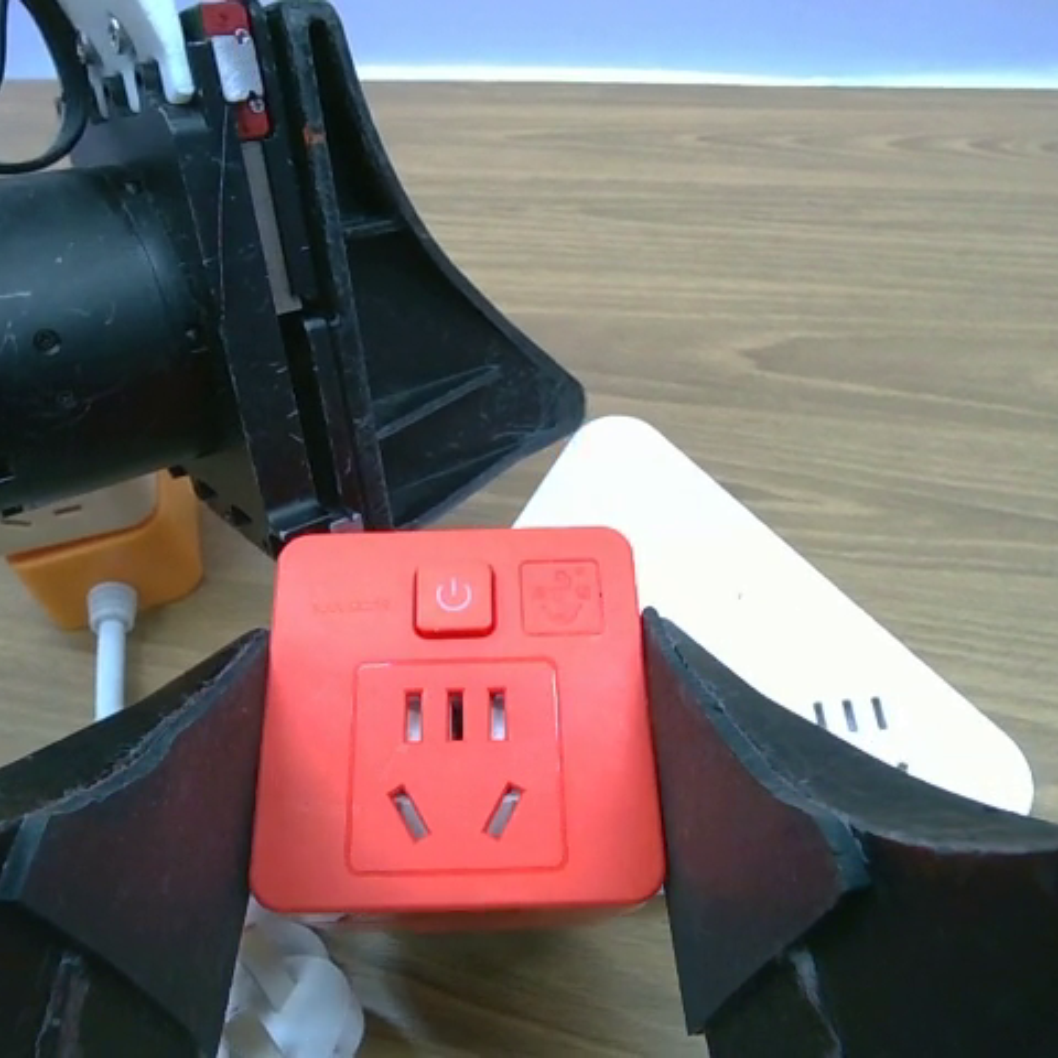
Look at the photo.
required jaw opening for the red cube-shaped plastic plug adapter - 5.7 centimetres
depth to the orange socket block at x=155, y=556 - 24.4 centimetres
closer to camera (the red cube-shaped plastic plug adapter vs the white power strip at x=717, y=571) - the red cube-shaped plastic plug adapter
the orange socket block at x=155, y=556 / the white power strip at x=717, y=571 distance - 15.3 centimetres
